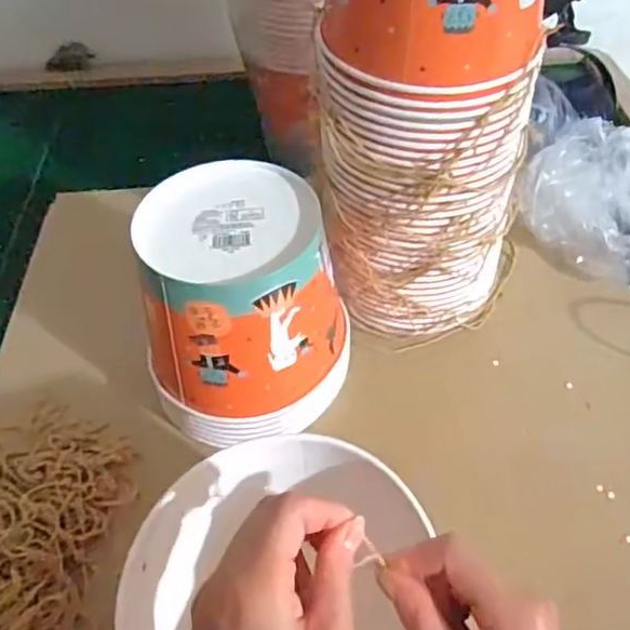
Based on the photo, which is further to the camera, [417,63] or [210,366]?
[210,366]

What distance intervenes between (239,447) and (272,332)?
91mm

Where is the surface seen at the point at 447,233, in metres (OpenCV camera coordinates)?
(0.105, -0.064, 0.506)

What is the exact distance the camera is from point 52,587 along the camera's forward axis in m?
0.454

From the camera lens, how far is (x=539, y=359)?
0.581m

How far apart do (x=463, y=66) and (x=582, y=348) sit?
300 millimetres

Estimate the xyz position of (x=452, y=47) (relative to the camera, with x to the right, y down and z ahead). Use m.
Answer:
(0.087, -0.169, 0.399)

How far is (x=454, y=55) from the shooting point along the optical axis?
404 mm

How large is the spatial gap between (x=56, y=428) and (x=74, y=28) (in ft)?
2.003

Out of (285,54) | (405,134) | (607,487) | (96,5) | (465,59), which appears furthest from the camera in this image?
(96,5)

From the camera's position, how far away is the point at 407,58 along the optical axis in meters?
0.409

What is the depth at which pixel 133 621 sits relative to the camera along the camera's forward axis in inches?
13.28

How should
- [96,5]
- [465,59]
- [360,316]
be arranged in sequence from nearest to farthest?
[465,59] → [360,316] → [96,5]

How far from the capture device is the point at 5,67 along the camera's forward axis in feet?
2.966

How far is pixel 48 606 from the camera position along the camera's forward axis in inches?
17.68

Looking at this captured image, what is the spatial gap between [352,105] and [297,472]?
24.9 centimetres

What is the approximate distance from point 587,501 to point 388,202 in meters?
0.270

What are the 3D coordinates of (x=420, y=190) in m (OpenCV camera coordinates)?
(0.078, -0.091, 0.471)

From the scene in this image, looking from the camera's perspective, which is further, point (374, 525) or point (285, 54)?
point (285, 54)

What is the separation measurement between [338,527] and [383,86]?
279mm

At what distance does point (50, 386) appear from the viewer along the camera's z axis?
0.581 meters

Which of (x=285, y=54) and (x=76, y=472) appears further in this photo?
(x=285, y=54)

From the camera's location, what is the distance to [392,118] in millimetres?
446
